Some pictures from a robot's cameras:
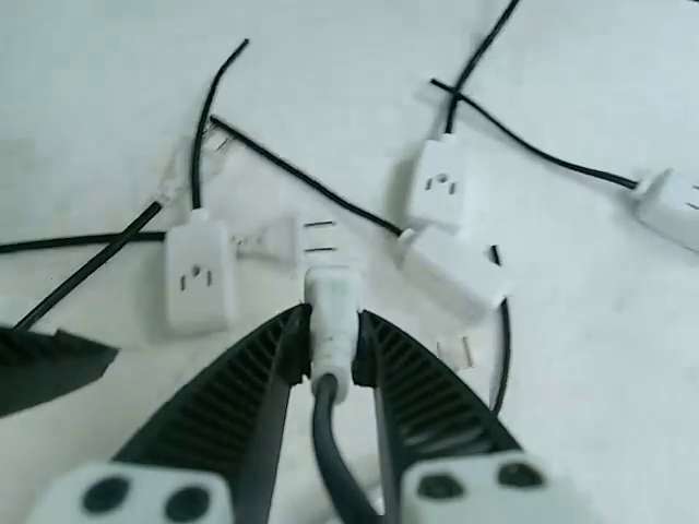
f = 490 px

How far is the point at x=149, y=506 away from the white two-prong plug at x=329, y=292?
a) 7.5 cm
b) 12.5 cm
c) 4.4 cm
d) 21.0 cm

a

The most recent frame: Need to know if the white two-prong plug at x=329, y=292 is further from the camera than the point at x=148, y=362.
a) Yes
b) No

b

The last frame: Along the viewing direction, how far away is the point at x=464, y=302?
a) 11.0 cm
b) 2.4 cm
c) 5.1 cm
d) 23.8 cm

d

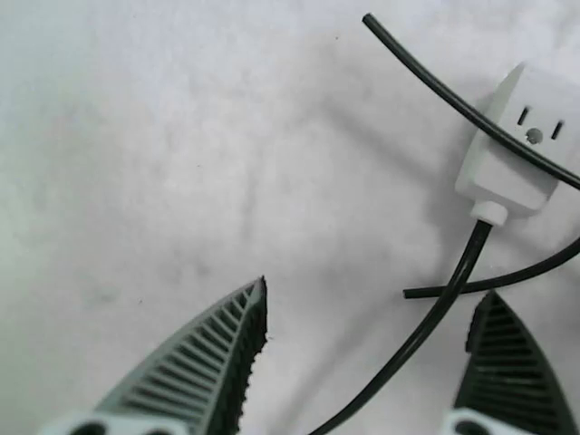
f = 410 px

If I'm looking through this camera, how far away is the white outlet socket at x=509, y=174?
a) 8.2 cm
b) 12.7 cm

b

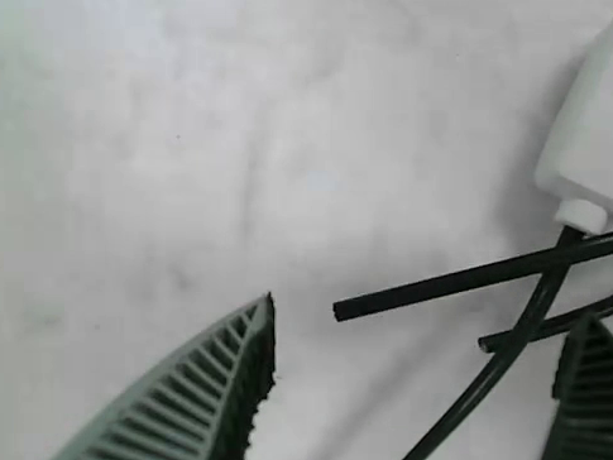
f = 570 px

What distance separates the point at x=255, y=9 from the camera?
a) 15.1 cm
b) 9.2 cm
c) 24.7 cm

a

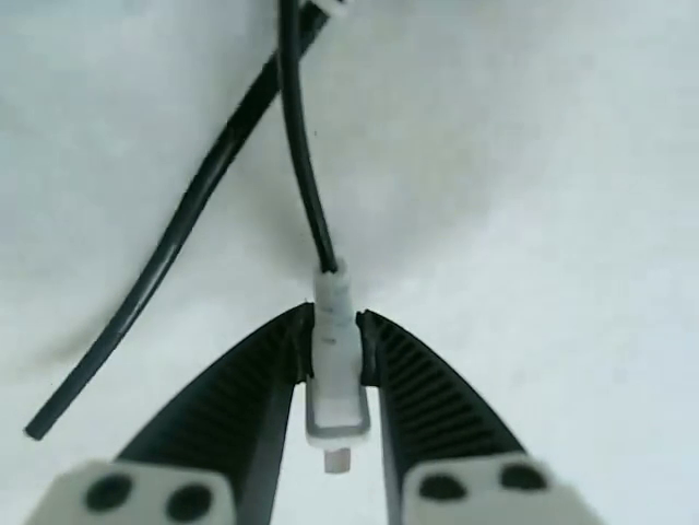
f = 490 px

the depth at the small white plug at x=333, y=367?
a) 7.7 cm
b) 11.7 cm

b

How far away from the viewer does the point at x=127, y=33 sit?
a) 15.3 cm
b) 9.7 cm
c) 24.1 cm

b

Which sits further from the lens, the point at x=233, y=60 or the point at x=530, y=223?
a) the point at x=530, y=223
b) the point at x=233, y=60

a

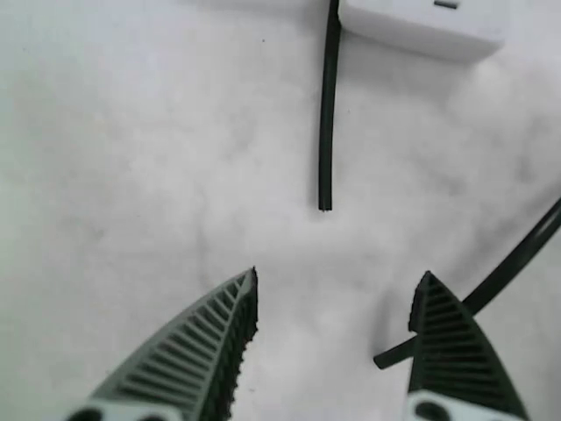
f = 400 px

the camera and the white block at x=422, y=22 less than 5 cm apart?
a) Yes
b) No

b

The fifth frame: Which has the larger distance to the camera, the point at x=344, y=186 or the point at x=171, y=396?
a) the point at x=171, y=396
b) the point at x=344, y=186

b

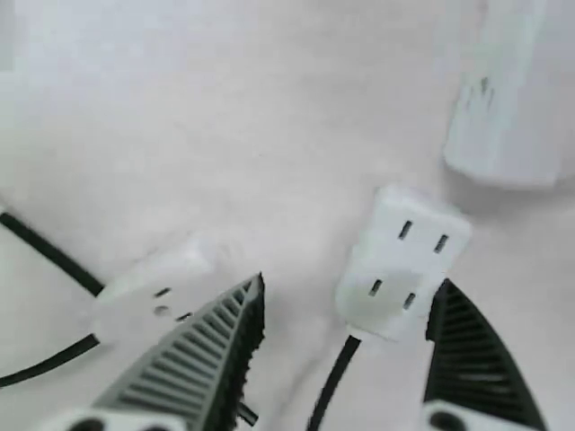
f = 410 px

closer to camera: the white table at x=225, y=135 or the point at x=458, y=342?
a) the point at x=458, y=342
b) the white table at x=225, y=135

a

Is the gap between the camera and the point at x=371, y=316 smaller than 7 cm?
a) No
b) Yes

a

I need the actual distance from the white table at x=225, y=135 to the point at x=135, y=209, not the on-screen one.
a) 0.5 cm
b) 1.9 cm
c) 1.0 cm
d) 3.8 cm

d

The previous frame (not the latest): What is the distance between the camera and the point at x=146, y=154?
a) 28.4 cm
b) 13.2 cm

b

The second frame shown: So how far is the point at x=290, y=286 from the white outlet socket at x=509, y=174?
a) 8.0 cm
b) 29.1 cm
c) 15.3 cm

a

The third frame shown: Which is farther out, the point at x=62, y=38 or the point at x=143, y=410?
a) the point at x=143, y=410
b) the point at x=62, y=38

b

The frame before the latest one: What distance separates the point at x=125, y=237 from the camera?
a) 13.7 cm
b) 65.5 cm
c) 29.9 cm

a

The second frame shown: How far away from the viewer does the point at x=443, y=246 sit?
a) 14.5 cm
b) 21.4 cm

a

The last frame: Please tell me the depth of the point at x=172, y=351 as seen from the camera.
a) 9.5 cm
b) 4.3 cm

a

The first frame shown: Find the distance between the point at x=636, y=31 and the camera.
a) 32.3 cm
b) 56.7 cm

a

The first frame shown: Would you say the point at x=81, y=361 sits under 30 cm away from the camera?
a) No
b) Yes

b

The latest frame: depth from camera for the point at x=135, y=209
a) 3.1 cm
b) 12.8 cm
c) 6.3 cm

b

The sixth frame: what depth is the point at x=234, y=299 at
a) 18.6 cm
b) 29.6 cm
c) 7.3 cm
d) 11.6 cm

d

